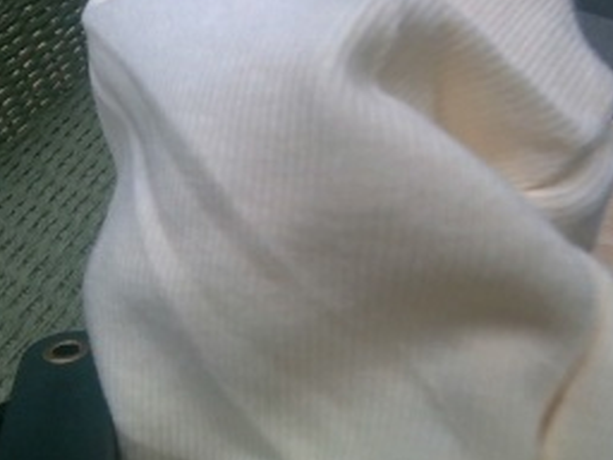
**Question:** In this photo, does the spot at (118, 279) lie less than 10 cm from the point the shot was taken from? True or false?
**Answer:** true

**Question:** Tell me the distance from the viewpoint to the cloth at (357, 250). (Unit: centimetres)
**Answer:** 5.9 cm

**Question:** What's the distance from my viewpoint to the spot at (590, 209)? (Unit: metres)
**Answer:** 0.069 m

